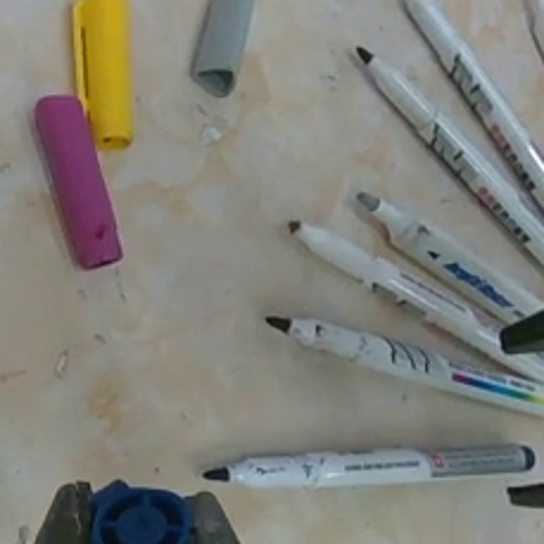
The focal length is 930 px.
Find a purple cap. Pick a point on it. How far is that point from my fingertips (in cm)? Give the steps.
Where the fingertips would meet: pixel (148, 515), depth ≈ 14.9 cm
Purple cap: pixel (79, 186), depth ≈ 22.5 cm
Forward = object depth - fingertip depth = 22.5 - 14.9 = 7.6 cm
Right of the fingertips ≈ -1.6 cm
Down from the fingertips ≈ -7.0 cm
Distance = √(forward² + right² + down²) = √(7.6² + (-1.6)² + (-7.0)²) = 10.5 cm
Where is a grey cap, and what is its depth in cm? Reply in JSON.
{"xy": [229, 20], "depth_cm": 26.2}
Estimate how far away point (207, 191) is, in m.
0.259
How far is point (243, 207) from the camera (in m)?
0.265
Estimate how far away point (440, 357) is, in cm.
28.8
